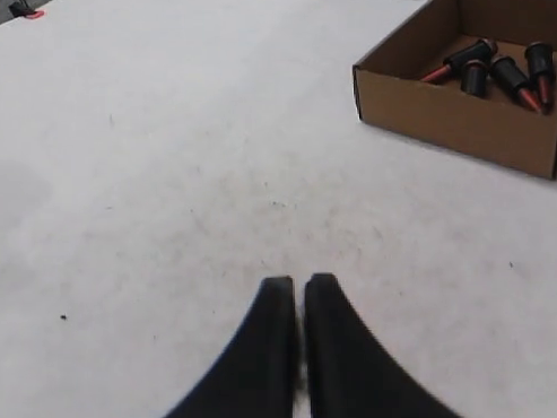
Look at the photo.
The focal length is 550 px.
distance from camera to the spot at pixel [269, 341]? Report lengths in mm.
94 mm from the camera.

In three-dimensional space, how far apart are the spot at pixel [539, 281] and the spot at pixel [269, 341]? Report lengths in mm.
Around 233 mm.

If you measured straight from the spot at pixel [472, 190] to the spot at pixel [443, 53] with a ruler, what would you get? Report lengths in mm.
That's roughly 175 mm.

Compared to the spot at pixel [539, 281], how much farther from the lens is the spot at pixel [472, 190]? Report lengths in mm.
by 54 mm

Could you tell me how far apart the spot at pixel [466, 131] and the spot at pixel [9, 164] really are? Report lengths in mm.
My estimate is 359 mm.

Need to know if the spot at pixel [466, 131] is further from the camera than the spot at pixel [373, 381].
yes

